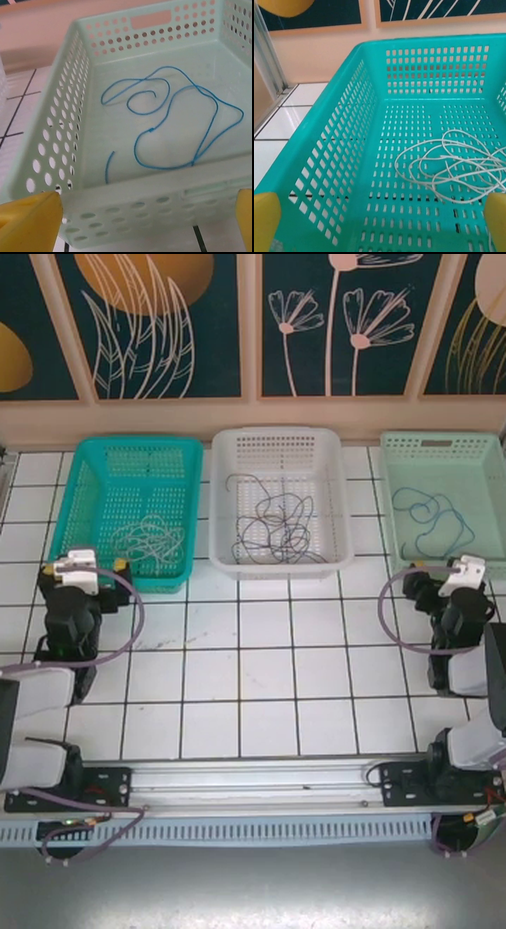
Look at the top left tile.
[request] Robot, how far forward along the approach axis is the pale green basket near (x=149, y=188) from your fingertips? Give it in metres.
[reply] 0.014
